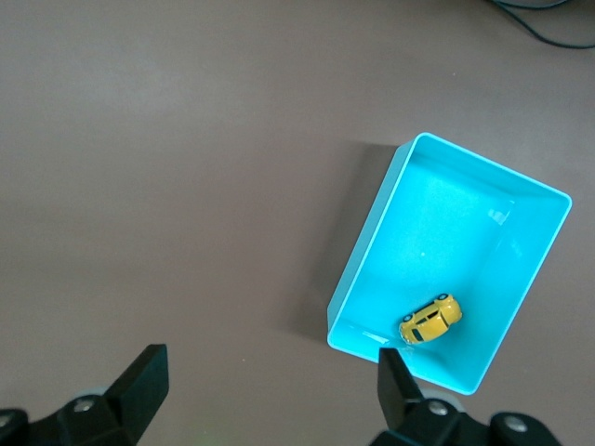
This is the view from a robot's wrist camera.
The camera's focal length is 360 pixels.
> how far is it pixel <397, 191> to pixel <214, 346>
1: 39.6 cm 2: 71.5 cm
1
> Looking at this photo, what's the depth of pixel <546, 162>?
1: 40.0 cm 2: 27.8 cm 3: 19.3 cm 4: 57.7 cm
4
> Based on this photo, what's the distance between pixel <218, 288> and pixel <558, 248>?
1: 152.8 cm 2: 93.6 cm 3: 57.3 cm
3
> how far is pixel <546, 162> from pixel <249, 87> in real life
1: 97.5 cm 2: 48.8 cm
2
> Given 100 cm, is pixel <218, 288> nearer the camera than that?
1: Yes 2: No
1
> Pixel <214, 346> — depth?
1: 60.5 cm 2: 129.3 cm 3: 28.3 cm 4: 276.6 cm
1
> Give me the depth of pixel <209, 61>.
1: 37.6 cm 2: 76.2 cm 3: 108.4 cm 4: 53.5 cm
4
